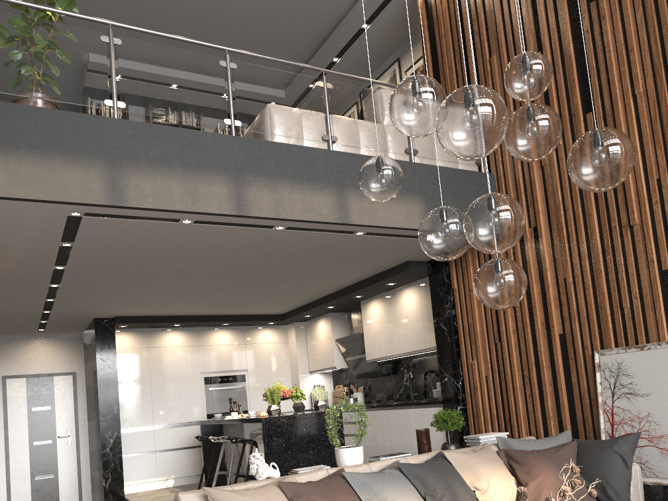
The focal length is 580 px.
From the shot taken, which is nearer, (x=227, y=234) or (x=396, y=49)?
(x=227, y=234)

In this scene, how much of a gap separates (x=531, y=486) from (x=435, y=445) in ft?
7.45

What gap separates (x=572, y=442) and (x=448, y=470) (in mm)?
1099

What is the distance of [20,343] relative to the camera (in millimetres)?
8448

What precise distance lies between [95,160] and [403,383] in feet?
16.4

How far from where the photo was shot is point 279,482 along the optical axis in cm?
324

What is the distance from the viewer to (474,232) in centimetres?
228

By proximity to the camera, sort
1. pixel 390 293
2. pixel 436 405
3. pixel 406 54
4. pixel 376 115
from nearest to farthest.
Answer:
pixel 376 115 → pixel 436 405 → pixel 390 293 → pixel 406 54

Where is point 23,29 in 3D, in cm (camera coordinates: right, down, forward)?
(-198, -139, 399)

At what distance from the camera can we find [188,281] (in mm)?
6185

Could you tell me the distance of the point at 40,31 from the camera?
4.03 m

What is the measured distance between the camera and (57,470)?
8142mm

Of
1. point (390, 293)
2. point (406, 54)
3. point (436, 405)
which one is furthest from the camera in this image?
point (406, 54)

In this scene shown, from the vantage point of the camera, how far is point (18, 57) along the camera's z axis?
392 cm

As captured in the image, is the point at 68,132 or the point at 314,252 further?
the point at 314,252

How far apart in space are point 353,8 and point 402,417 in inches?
191

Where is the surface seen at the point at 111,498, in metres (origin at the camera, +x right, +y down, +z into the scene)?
(-2.92, 3.20, 7.17)

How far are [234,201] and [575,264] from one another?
278 cm

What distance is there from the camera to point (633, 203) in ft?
14.4

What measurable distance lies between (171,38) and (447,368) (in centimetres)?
386

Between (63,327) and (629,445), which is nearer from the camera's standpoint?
(629,445)

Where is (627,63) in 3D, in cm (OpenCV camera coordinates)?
(219, -137, 460)

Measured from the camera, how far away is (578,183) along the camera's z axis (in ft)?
7.55
